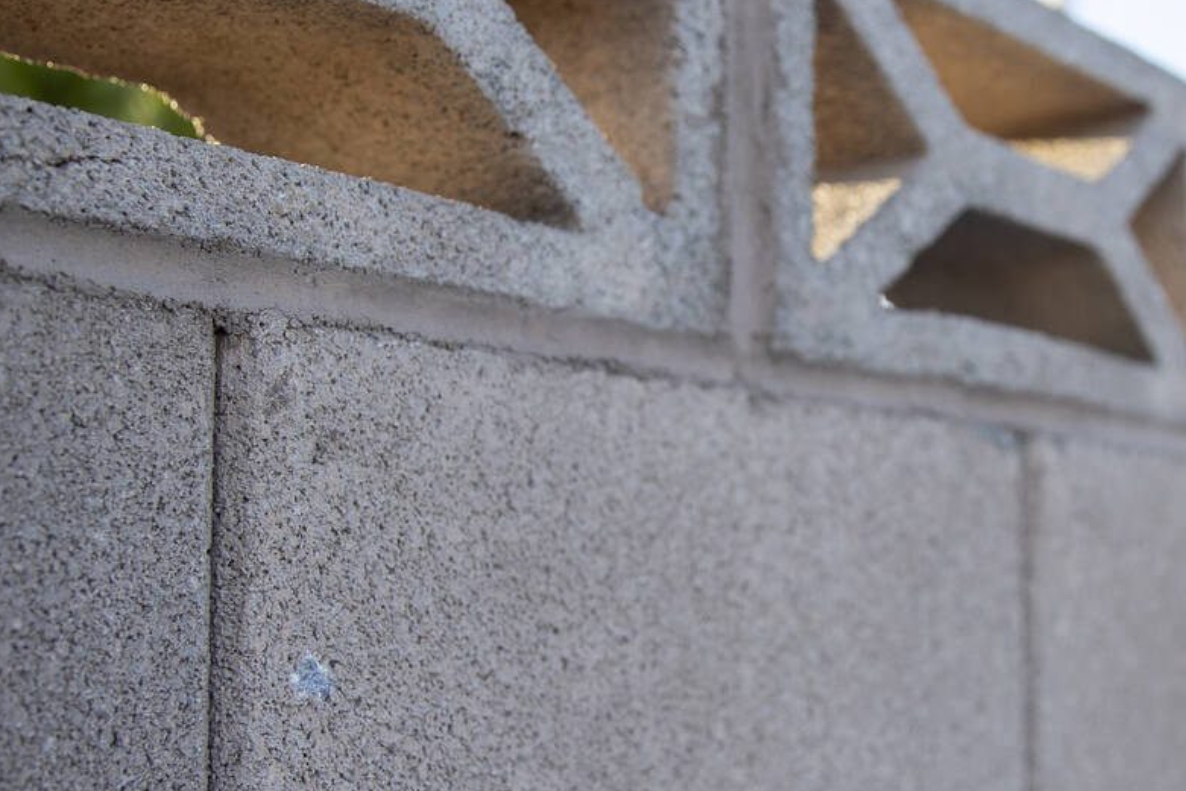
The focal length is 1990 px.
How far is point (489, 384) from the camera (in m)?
0.656
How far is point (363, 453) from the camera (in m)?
0.622
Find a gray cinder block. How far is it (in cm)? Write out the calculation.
Location: (583, 671)
Edges: (217, 711), (1016, 623)
Apparent size = sqrt((1016 - 217)^2 + (711 - 623)^2) = 804 px
True size ≈ 27.0 cm
Distance = focal length * true size / apparent size = 1990 * 27.0 / 804 = 66.8 cm
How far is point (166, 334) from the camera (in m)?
0.587
